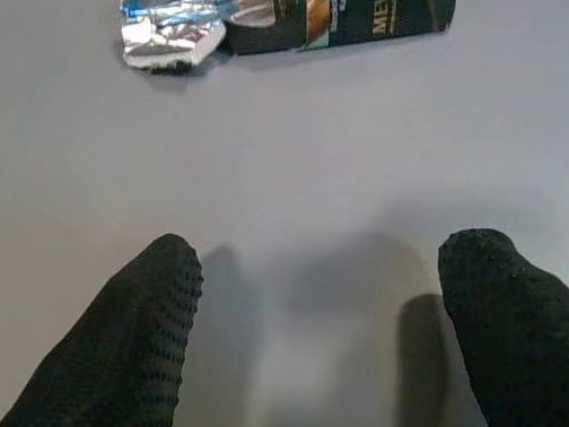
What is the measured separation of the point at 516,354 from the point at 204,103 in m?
0.13

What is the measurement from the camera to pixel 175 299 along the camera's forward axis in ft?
0.27

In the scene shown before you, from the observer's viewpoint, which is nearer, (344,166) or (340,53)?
(344,166)

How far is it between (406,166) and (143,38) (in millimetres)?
111

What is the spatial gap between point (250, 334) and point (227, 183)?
4.5 cm

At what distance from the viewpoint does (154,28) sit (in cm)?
17.2

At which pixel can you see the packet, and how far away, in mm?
(287, 1), 163 mm

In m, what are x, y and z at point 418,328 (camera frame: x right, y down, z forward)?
(0.031, 0.026, 0.105)

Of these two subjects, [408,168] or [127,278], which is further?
[408,168]

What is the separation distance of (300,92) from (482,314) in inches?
4.10

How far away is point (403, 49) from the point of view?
6.71 inches

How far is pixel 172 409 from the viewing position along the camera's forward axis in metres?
0.08

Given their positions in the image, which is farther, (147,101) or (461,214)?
(147,101)

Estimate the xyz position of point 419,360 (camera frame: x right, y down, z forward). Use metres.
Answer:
(0.030, 0.033, 0.101)

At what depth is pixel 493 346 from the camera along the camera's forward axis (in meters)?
0.07

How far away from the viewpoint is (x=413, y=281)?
0.364 feet

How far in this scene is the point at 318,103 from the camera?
0.507ft

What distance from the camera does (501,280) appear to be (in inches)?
2.95
